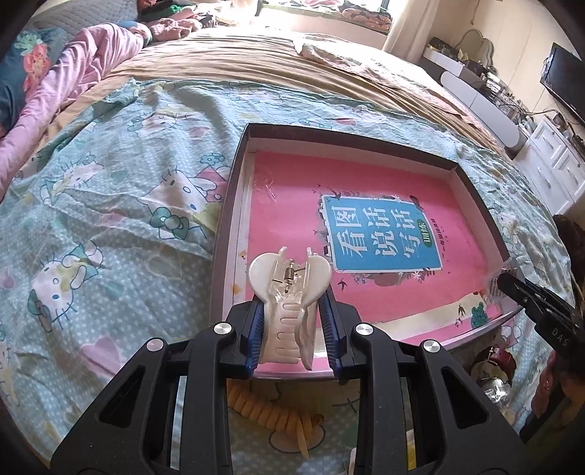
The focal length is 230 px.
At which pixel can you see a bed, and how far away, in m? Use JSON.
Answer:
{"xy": [110, 227], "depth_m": 0.160}

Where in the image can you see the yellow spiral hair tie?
(271,413)

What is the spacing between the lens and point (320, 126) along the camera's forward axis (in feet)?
1.012

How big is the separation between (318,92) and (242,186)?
1.039ft

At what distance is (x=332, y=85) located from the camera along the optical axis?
0.416 metres

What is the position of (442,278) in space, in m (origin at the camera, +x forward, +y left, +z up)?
(0.184, -0.149, -0.045)

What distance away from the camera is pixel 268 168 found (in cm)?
22.8

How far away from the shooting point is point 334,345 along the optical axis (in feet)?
0.237

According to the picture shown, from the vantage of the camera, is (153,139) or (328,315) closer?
(328,315)

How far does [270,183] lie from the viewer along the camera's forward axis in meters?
0.218

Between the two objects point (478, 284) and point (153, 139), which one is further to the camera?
point (153, 139)

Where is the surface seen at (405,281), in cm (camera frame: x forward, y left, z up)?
(17.6, -9.9, -4.2)

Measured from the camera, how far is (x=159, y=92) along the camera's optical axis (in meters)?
0.314

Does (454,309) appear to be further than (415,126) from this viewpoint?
No

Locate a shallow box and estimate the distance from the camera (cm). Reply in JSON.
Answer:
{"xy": [234, 205], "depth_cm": 17.2}

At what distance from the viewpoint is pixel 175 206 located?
177 mm

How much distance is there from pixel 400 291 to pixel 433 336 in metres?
0.052

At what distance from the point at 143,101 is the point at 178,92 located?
74 mm

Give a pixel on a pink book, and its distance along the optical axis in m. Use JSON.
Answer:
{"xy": [384, 234], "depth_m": 0.199}

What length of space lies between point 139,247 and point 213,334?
129 mm

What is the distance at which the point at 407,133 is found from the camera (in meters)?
0.349
